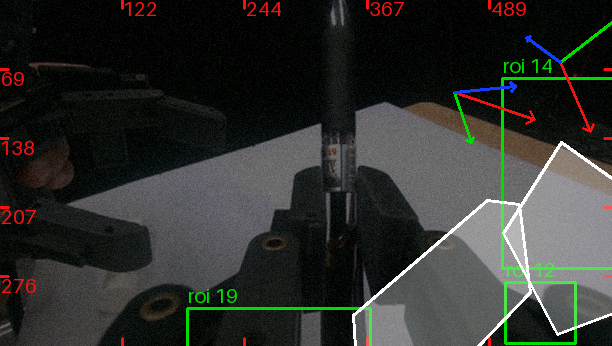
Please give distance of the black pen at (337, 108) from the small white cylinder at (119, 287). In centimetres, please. approximately 22.3 cm
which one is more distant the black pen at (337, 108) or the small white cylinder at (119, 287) the small white cylinder
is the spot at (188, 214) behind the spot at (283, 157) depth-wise no
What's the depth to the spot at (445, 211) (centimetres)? approximately 30.4 cm
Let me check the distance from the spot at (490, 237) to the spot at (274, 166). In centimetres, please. approximately 24.3 cm
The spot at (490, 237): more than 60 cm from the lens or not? no
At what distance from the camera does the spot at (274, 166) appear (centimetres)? approximately 39.6 cm
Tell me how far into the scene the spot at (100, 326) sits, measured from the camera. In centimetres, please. approximately 23.0 cm
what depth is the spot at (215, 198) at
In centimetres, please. approximately 34.9 cm
